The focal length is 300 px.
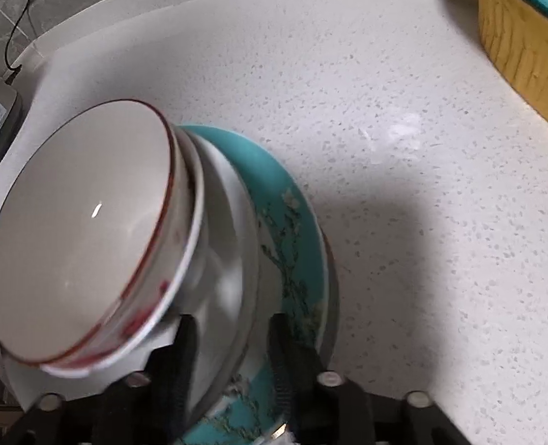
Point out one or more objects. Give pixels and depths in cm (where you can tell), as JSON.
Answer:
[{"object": "red-rimmed bowl", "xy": [83, 245]}, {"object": "teal floral plate", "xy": [294, 260], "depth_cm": 11.8}]

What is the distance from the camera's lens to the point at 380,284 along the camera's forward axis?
0.136m

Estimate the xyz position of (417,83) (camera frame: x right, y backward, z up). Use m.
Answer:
(0.104, -0.182, 0.099)

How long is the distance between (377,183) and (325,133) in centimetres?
4.7

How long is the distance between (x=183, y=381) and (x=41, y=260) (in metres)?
0.104

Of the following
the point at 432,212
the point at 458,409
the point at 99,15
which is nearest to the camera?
the point at 458,409

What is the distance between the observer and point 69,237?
12.9 cm

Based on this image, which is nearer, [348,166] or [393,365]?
[393,365]

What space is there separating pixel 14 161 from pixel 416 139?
461 mm

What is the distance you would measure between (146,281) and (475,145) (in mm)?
191

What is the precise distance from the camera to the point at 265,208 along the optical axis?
0.438ft

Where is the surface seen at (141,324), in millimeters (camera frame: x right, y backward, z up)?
(-41, -84, -32)

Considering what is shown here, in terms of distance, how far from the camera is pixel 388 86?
18.6cm

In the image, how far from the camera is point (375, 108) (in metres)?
0.180

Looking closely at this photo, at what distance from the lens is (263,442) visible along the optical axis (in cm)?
8.8

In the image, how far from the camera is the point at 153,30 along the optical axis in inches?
12.93

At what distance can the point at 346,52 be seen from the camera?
210 mm

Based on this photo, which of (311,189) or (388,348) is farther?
(311,189)
